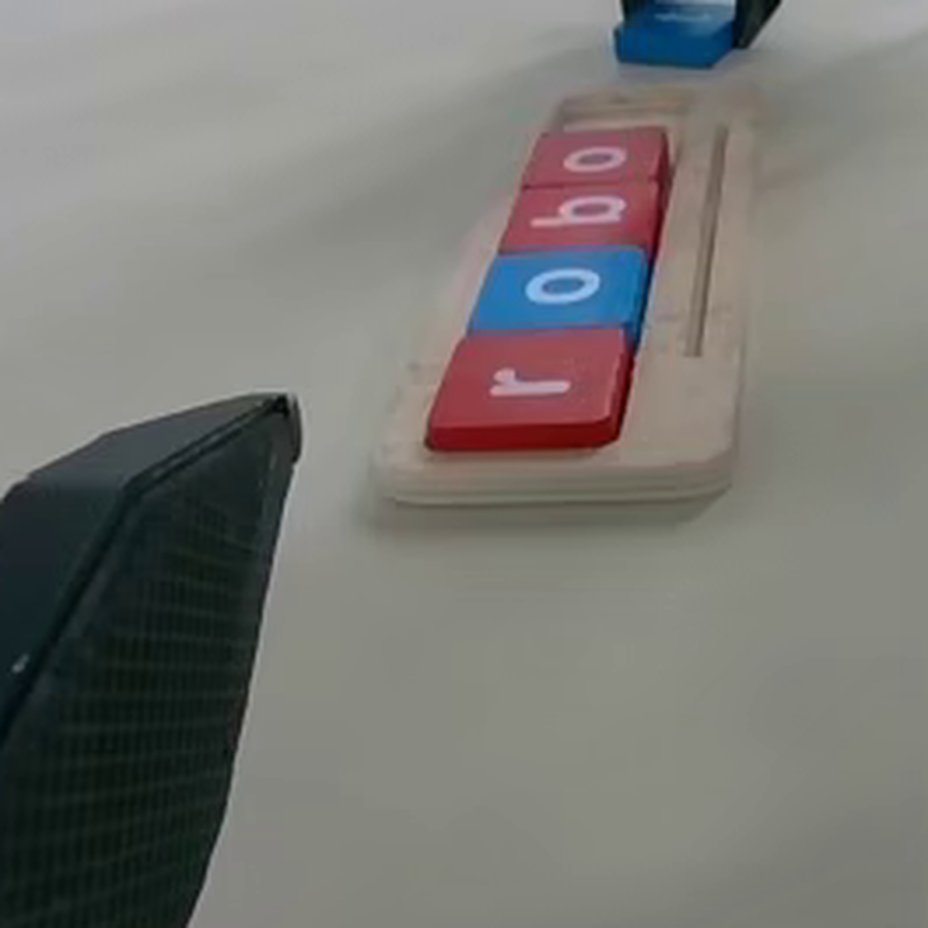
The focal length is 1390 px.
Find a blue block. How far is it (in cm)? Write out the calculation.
Location: (593, 285)
Edge pixels: (484, 284), (645, 298)
Apparent span = √((645 − 484)² + (298 − 284)²) = 162 px
Actual span ≈ 3.1 cm
Depth = focal length × actual span / apparent span = 1390 × 3.1 / 162 = 26.6 cm
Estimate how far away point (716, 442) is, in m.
0.217
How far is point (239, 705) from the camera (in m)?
0.091
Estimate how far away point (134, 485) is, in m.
0.075
